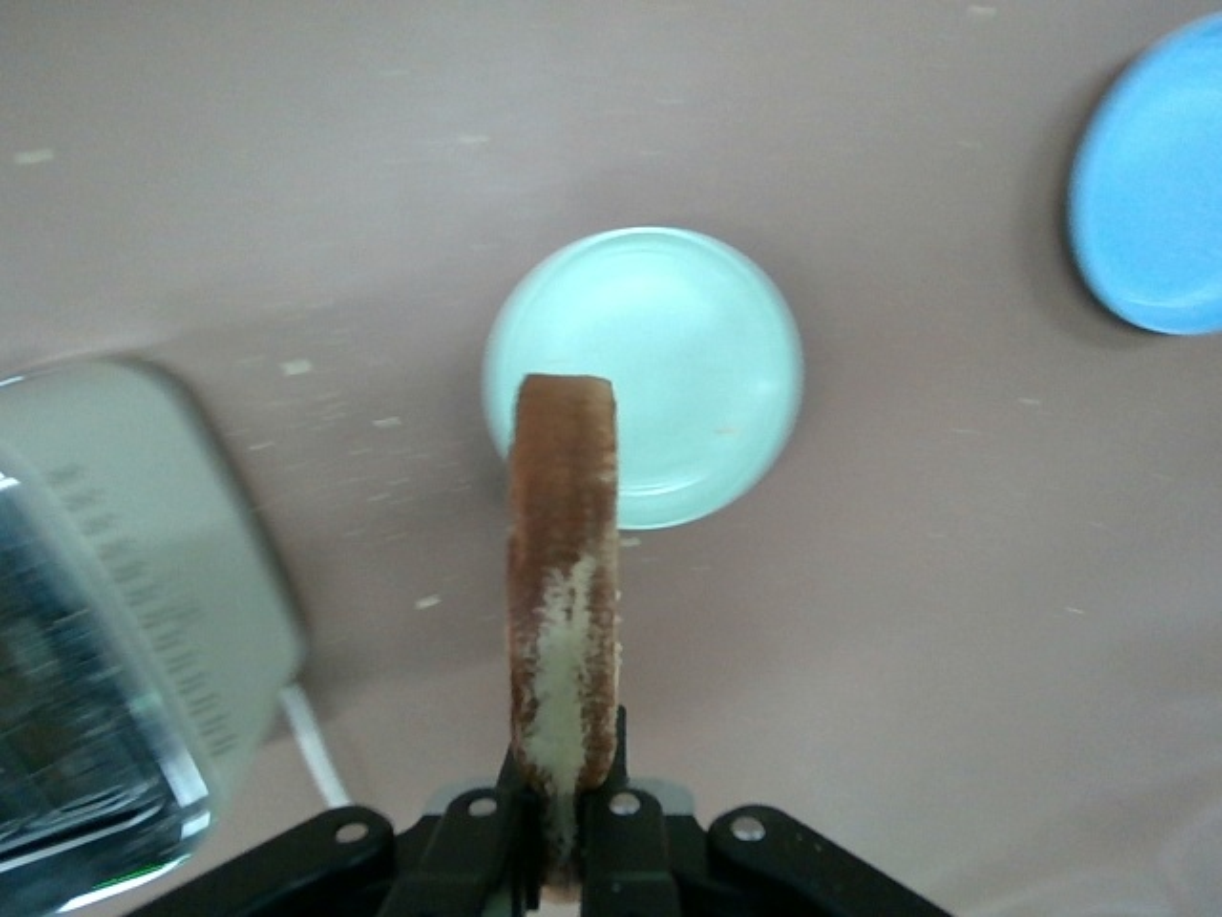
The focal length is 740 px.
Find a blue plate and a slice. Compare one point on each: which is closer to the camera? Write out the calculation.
Blue plate: pixel (1154, 182), depth ≈ 47.7 cm
Slice: pixel (566, 623), depth ≈ 11.9 cm
Comparison: 11.9 < 47.7
Closer: slice
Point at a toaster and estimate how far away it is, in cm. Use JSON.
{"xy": [136, 612], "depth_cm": 32.8}
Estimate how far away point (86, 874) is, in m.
0.364
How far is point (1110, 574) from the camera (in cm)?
58.4
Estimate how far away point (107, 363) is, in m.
0.377
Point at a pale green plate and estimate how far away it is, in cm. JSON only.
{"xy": [644, 373], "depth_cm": 49.5}
